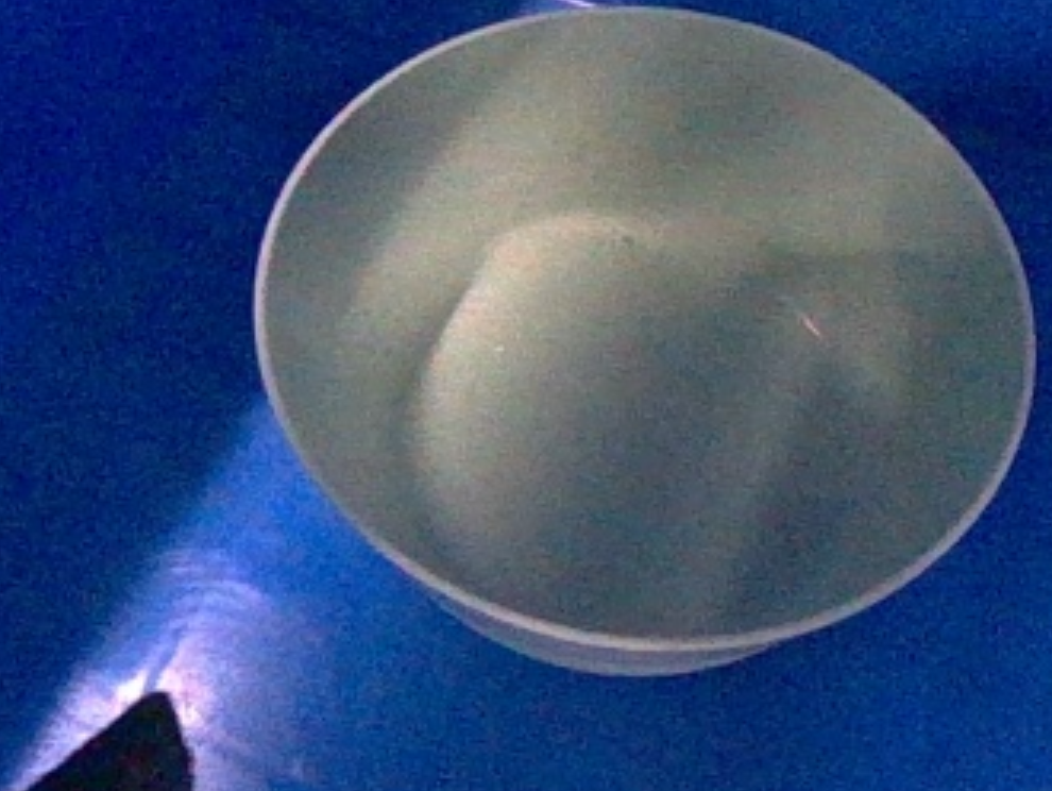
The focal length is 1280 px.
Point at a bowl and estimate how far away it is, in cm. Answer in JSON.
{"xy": [648, 320], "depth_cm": 25.5}
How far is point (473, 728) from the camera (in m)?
0.21
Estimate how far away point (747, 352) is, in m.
0.25
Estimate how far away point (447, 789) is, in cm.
20.8
